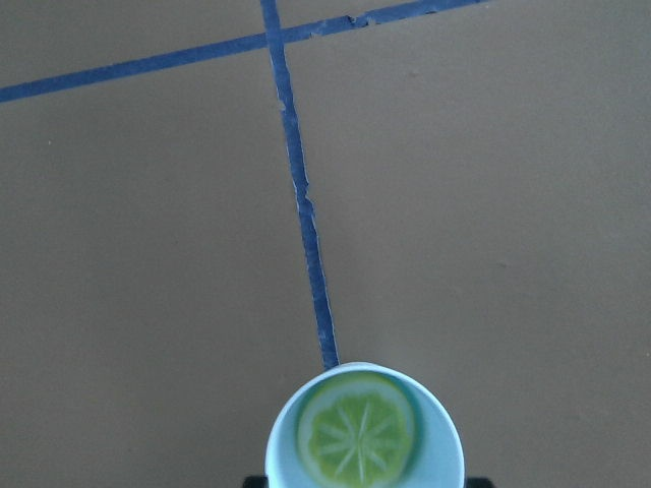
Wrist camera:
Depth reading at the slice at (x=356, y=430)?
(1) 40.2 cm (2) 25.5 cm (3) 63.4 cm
(2)
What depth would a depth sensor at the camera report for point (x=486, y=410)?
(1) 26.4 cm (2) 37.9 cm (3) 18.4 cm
(1)
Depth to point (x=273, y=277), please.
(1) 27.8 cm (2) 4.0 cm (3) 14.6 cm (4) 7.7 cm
(1)
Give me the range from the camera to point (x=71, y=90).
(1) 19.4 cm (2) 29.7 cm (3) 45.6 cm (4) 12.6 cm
(2)
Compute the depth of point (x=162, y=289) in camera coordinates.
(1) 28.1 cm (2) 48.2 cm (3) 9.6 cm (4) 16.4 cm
(1)
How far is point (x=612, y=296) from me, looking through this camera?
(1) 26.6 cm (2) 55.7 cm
(1)
